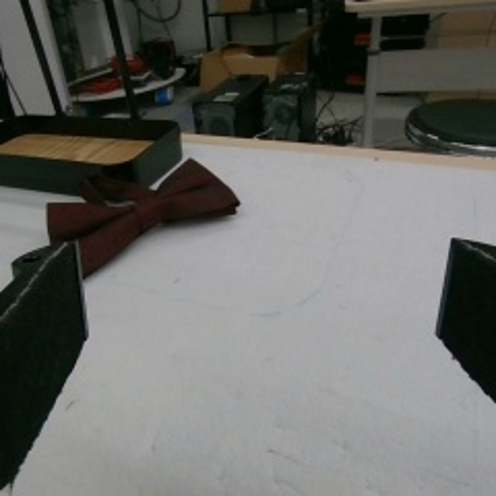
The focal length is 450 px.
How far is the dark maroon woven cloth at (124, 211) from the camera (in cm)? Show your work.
Actual size ≈ 11.3 cm
Edge pixels: (53, 241), (211, 175)
Size in pixels = √((211 - 53)² + (241 - 175)²) = 171 px
Distance from the camera = focal length × actual size / size in pixels = 450 × 11.3 / 171 = 29.7 cm
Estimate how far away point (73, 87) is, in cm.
283.2
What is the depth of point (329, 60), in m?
2.637
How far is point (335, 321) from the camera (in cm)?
21.0
